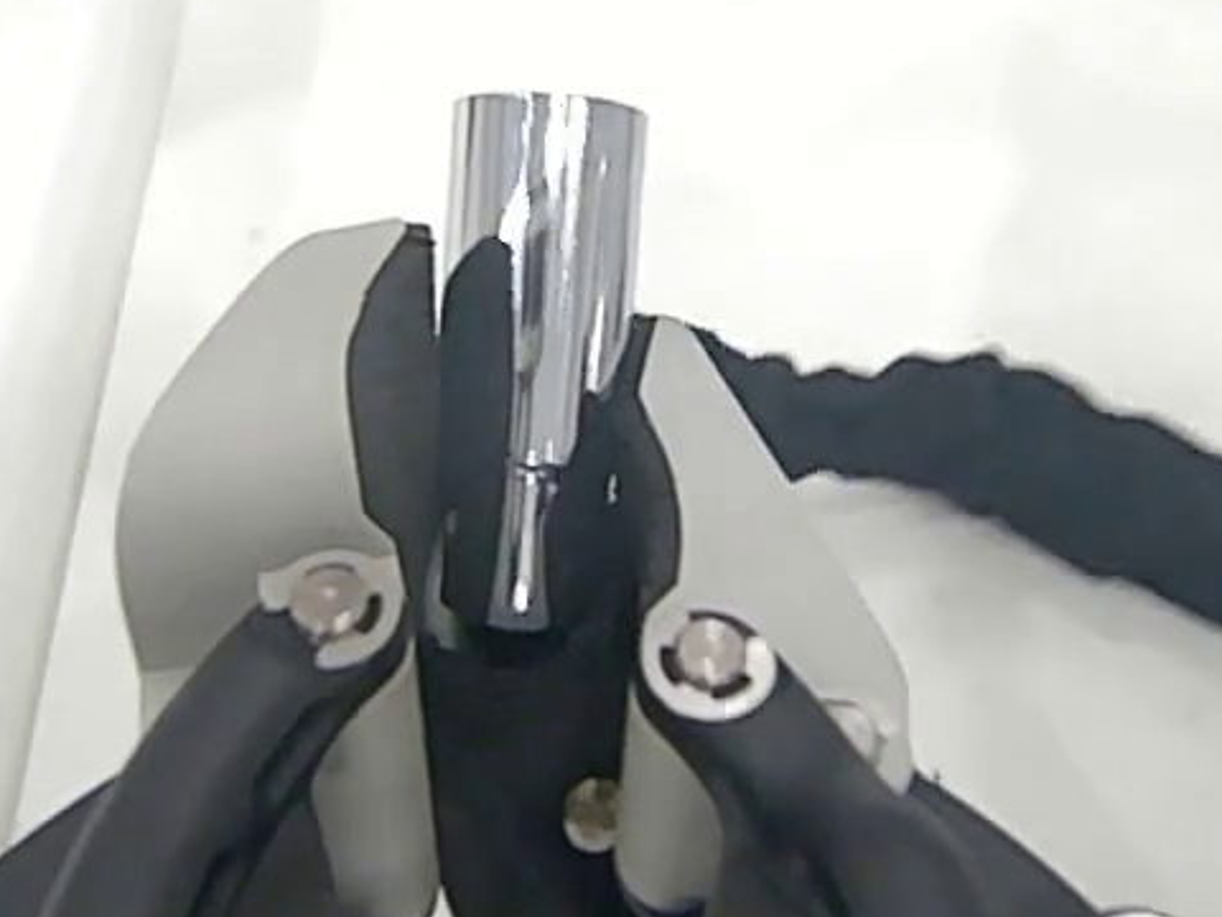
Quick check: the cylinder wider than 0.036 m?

No

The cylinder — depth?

0.112 m

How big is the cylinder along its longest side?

0.049 m

